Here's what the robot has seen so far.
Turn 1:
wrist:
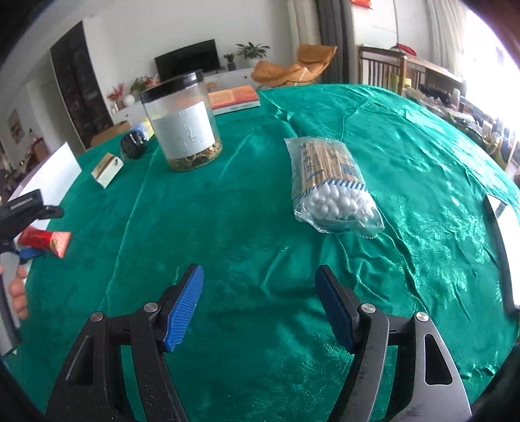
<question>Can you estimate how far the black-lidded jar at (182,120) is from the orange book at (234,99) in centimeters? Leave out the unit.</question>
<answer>23.7</answer>
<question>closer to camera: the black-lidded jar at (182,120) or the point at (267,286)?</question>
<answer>point at (267,286)</answer>
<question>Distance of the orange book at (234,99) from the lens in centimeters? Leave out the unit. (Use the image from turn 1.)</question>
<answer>38.1</answer>
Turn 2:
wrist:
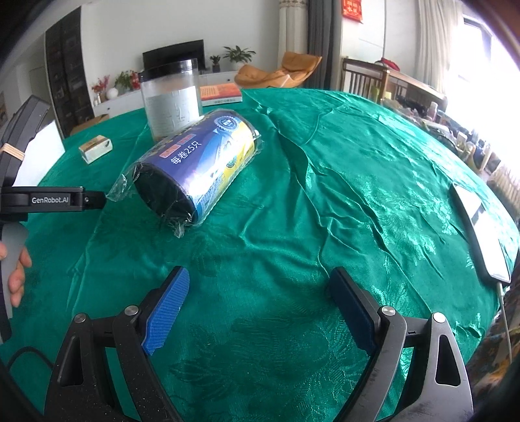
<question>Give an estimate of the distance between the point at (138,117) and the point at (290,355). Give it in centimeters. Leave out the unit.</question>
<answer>53.1</answer>
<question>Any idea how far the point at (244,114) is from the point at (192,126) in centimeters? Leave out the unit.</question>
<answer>21.9</answer>
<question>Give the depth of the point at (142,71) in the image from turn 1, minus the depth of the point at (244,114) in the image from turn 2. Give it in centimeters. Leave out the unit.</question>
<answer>155.6</answer>
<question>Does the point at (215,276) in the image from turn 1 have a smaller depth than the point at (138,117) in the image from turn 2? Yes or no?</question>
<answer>Yes</answer>
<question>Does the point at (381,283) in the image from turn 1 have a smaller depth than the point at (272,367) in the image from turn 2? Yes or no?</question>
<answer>No</answer>
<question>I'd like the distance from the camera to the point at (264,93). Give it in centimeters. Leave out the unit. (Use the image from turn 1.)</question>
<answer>46.2</answer>
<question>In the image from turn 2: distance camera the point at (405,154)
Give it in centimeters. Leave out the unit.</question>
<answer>24.4</answer>
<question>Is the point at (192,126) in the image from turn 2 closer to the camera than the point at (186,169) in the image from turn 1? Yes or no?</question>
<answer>Yes</answer>
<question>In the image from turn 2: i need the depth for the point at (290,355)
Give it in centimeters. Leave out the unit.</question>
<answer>8.4</answer>
